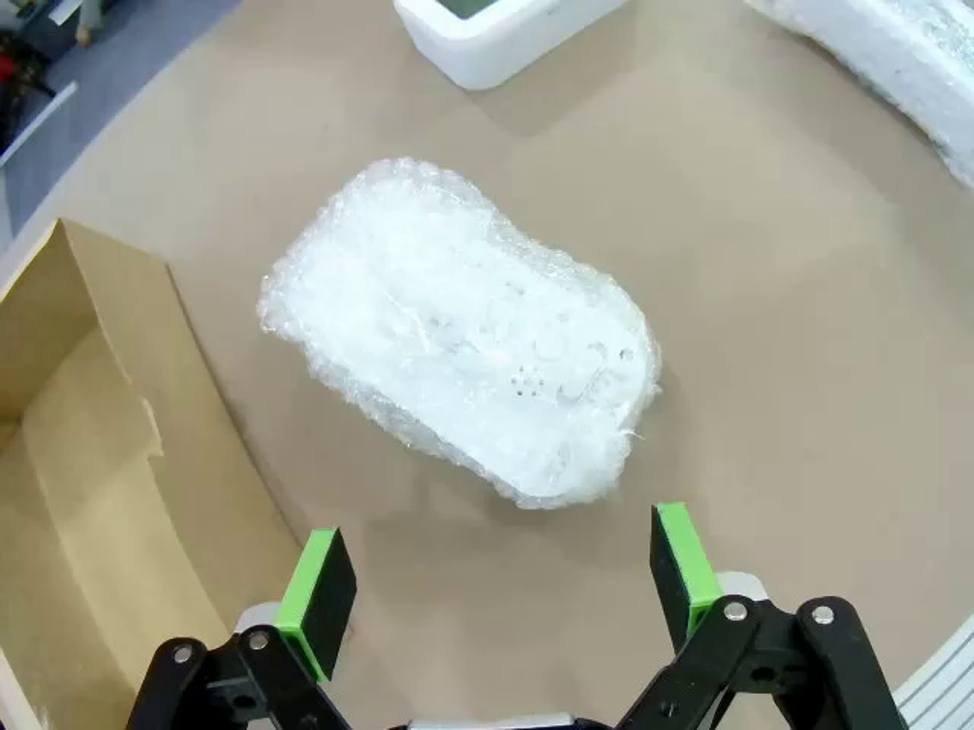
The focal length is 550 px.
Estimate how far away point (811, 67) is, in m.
0.24
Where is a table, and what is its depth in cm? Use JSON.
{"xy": [792, 304], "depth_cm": 23.3}
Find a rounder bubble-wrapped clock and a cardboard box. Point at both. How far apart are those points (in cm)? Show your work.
Rounder bubble-wrapped clock: at (464, 326), depth ≈ 19.2 cm
Cardboard box: at (92, 458), depth ≈ 28.4 cm
Gap in the image plane ≈ 25.4 cm
Depth gap = 28.4 - 19.2 = 9.2 cm
Distance = √(gap in the image plane² + depth gap²) = √(25.4² + 9.2²) = 27.0 cm
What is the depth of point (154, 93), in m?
0.31
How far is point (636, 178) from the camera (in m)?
0.25
